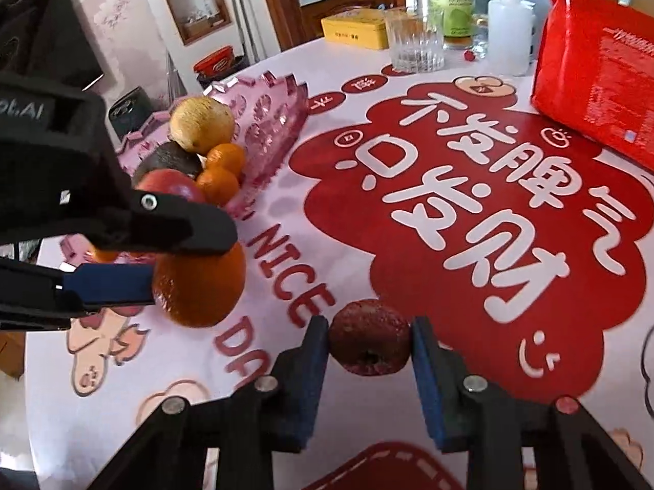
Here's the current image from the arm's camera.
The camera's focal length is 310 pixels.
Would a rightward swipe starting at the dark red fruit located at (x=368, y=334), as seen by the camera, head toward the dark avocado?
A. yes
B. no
B.
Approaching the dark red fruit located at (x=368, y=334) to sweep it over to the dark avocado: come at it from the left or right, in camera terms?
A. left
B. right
B.
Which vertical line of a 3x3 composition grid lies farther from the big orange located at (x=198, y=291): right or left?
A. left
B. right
B.
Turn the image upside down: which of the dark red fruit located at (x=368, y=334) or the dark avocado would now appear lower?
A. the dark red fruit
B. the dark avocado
B.
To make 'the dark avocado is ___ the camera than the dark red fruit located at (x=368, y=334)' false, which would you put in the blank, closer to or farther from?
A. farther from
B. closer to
B.
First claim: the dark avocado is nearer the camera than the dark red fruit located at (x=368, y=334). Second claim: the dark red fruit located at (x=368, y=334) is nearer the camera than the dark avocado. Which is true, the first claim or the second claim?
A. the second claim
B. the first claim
A.
